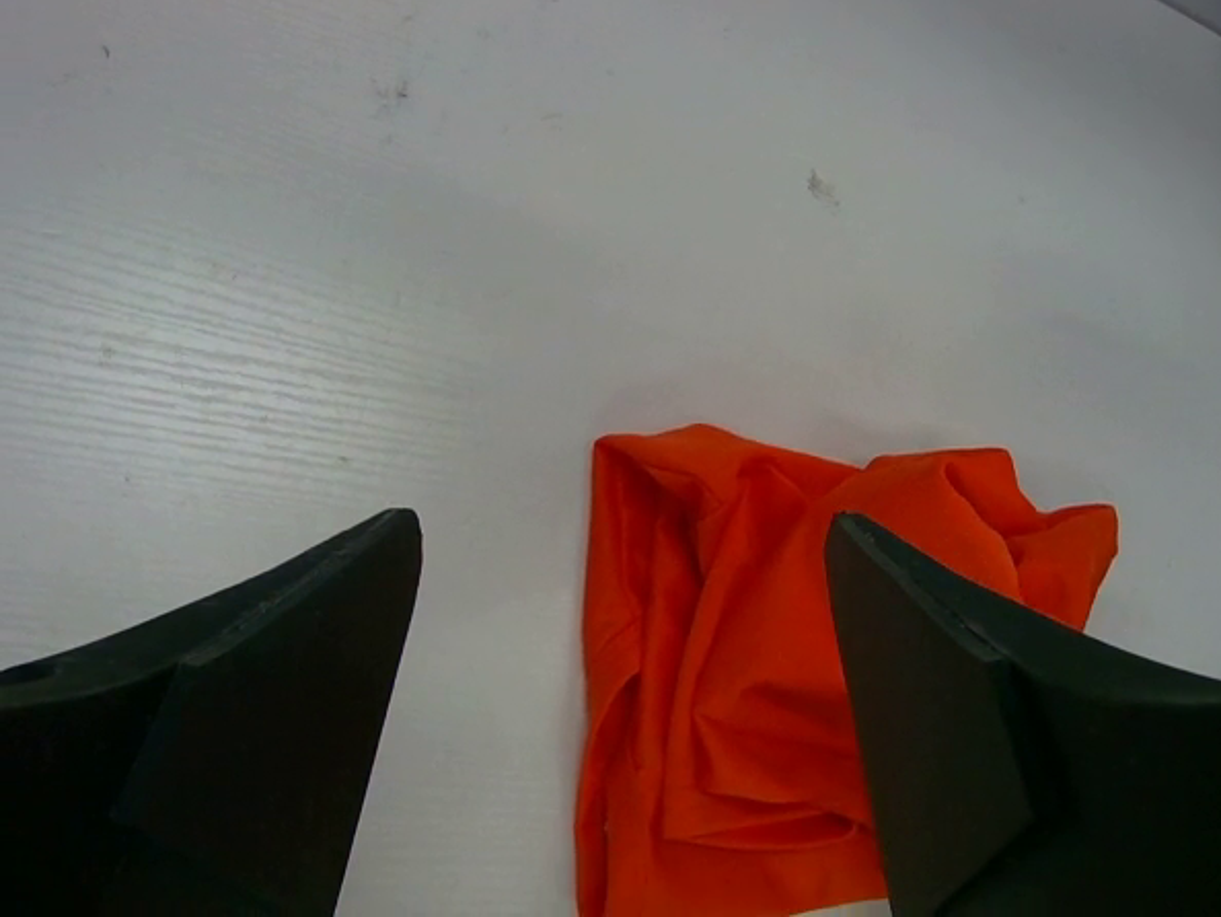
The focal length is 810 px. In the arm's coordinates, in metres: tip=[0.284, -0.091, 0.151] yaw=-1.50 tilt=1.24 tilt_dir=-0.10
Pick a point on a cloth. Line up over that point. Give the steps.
Cloth: pixel (724, 794)
Going straight down, the gripper lands at: (457, 602)
Error right in the picture ≈ 0.087 m
Error up in the picture ≈ -0.061 m
Picture right, in the arm's axes = (cos(yaw), sin(yaw)) = (cos(-1.50), sin(-1.50)) = (0.071, -0.997)
Picture up, in the arm's axes = (-sin(yaw), cos(yaw)) = (0.997, 0.071)
Move = error right · picture right + error up · picture up = 0.087 · (0.071, -0.997) + (-0.061) · (0.997, 0.071) = (-0.055, -0.091) m
New position = tip + move = (0.284, -0.091) + (-0.055, -0.091) = (0.229, -0.182) m
Distance to move = √((-0.055)² + (-0.091)²) = 0.106 m
Lined up before the move (within 0.02 m)? 0.106 ≥ 0.02, so no
